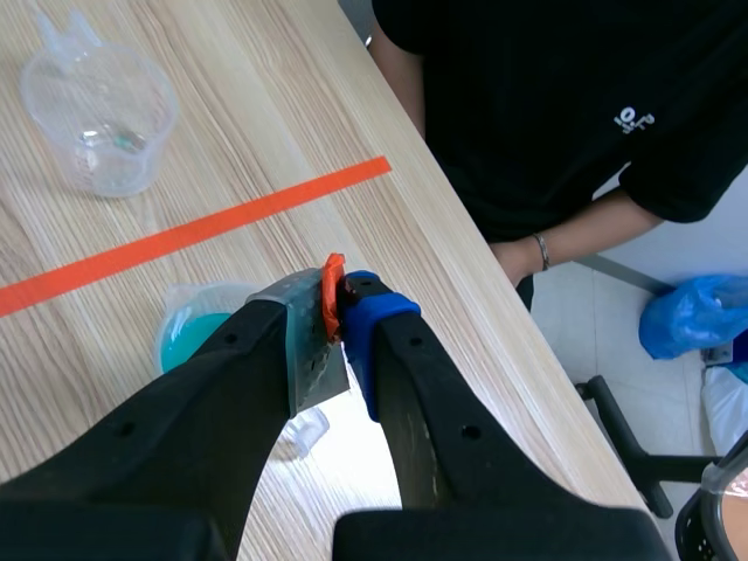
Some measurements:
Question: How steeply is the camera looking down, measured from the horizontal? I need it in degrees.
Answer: 60

